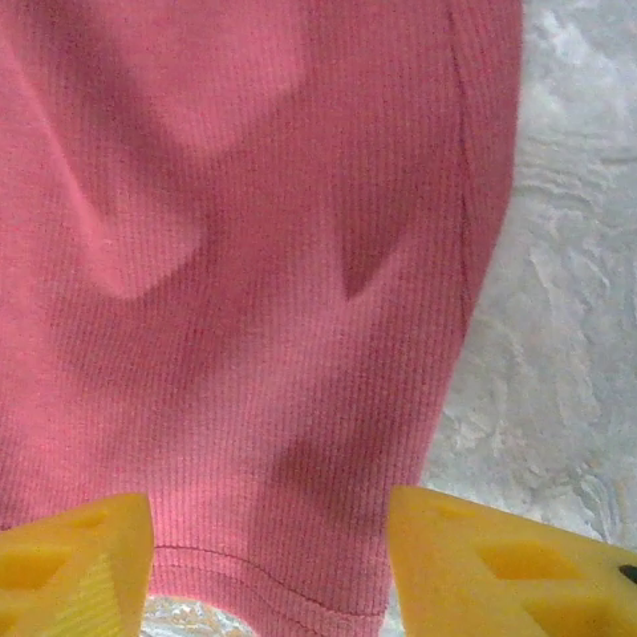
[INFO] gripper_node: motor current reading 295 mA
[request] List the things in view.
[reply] Garment, two gripper fingers, marbled surface
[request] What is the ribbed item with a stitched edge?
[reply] It is a piece of clothing made of pinkish-red ribbed fabric.
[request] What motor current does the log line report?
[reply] 295 mA
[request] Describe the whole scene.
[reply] A pinkish-red ribbed garment lies with soft folds on a pale, marble-patterned surface. Two yellow gripper fingers reach in from the bottom corners, on either side of the garment's stitched lower edge.
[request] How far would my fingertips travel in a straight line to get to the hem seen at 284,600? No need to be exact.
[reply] 43 millimeters
